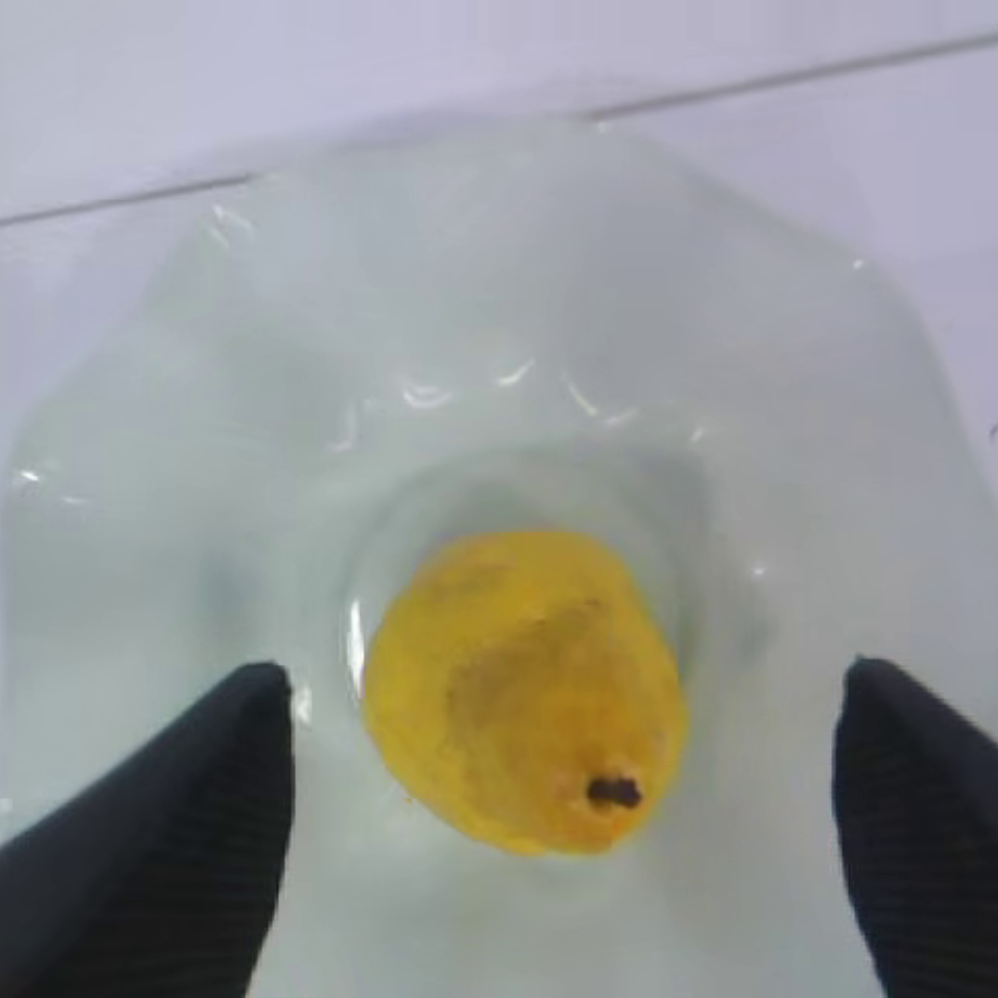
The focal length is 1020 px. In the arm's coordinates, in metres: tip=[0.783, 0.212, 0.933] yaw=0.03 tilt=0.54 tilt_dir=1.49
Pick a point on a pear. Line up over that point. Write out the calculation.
Pear: at (527, 685)
Where the gripper would land: (531, 699)
Error right in the picture ≈ -0.001 m
Error up in the picture ≈ 0.003 m
Picture right, in the arm's axes = (cos(yaw), sin(yaw)) = (cos(0.03), sin(0.03)) = (1.000, 0.030)
Picture up, in the arm's axes = (-sin(yaw), cos(yaw)) = (-0.030, 1.000)
Move = error right × picture right + error up × picture up = -0.001 × (1.000, 0.030) + 0.003 × (-0.030, 1.000) = (-0.001, 0.003) m
New position = tip + move = (0.783, 0.212) + (-0.001, 0.003) = (0.782, 0.215) m
Length of the move = √((-0.001)² + 0.003²) = 0.003 m
Lined up already (within 0.02 m)? 0.003 < 0.02, so yes
